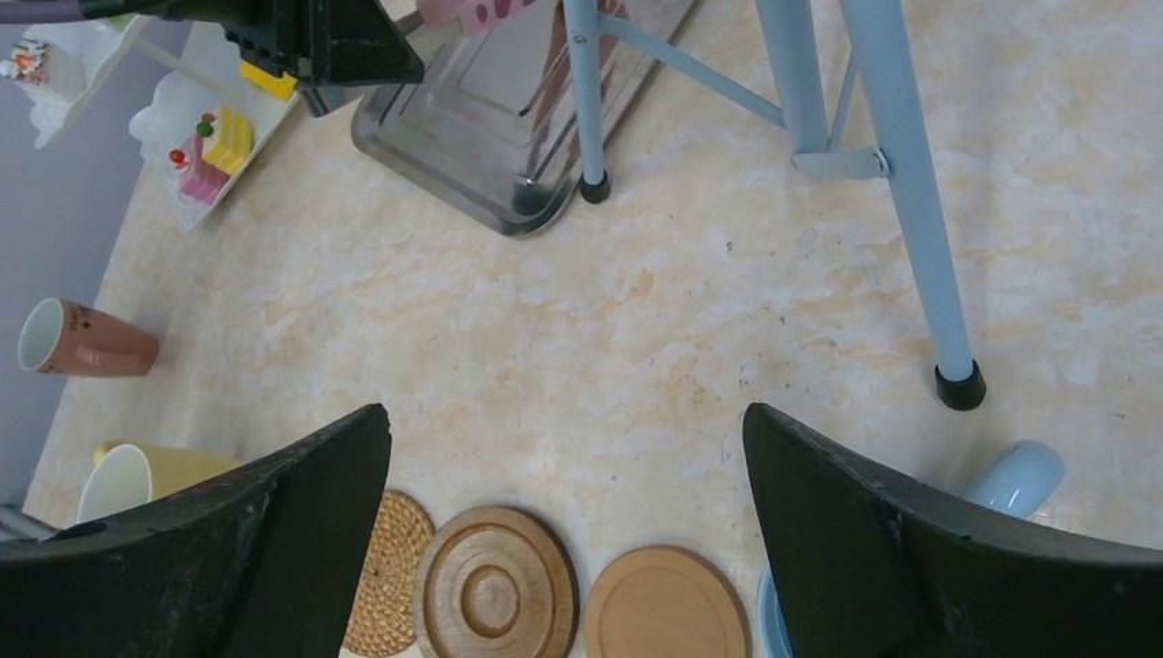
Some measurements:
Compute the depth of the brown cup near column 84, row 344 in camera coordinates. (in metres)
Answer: Around 0.528 metres.
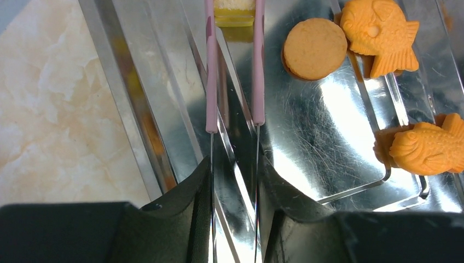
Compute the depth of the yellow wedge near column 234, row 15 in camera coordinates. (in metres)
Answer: Around 0.150 metres.
